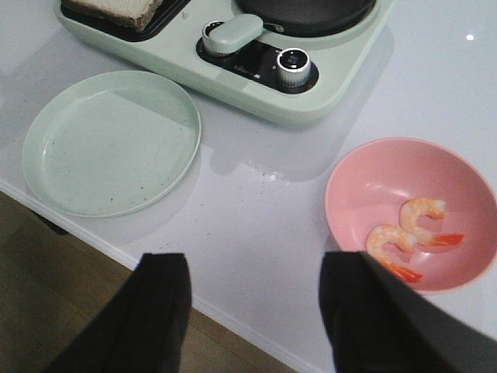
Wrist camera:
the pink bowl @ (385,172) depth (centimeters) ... 35.1
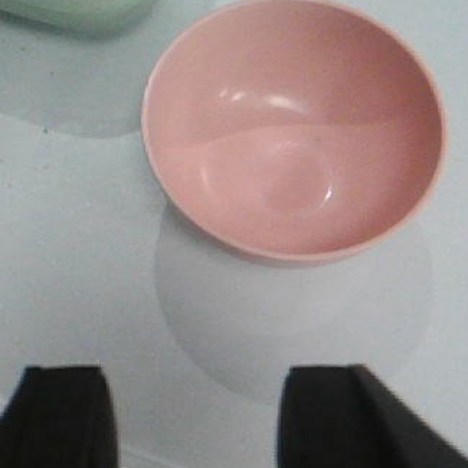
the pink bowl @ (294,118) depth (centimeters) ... 36.0
